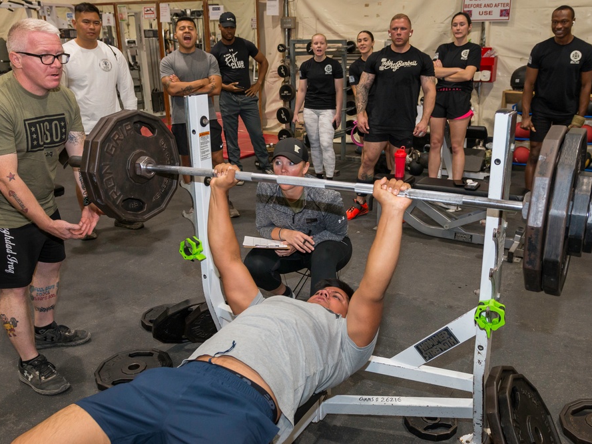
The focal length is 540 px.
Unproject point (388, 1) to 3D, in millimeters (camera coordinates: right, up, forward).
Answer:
(1016, 2417, 5914)

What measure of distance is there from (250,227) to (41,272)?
1.74m

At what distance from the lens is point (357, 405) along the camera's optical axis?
180 centimetres

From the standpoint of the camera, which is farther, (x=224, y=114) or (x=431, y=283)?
(x=224, y=114)

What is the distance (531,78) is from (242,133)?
4.20m

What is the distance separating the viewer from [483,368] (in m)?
1.54

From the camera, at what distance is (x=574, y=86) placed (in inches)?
150

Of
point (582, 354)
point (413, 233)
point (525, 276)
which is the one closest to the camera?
point (525, 276)

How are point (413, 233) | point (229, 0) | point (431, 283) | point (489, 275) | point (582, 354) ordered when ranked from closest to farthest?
point (489, 275) → point (582, 354) → point (431, 283) → point (413, 233) → point (229, 0)

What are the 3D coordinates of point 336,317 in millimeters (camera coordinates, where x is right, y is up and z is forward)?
(120, -283, 1594)

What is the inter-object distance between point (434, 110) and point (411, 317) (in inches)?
80.5

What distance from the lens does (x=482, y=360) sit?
153 centimetres

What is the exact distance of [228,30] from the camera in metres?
4.55

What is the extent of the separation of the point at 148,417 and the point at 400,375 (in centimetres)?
86

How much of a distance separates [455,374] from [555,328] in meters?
1.02

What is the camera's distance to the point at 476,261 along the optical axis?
3.23m

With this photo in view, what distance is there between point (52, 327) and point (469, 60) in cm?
328

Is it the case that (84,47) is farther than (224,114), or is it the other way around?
(224,114)

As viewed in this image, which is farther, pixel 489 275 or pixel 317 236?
pixel 317 236

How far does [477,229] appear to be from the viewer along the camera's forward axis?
3.76 meters

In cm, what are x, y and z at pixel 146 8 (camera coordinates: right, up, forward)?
(-190, 272, 696)

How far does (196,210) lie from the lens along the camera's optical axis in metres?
1.93

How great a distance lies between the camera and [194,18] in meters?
6.91
